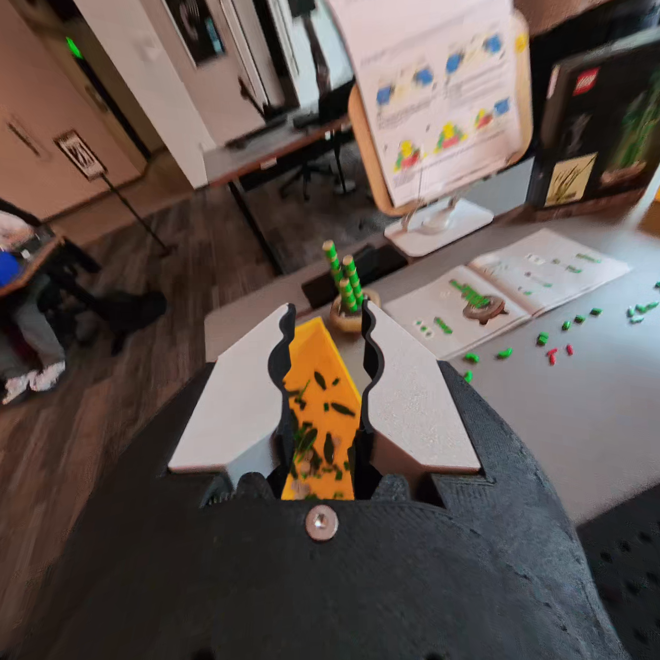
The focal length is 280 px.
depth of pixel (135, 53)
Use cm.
Roughly 301.3 centimetres.
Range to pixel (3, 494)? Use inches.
Maybe 58.1 inches.
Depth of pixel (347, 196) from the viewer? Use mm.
That's 2589 millimetres.
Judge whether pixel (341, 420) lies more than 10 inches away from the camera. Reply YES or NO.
YES
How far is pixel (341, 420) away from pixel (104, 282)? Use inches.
The distance is about 137.8 inches.
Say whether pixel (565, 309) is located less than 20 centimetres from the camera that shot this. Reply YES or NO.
NO
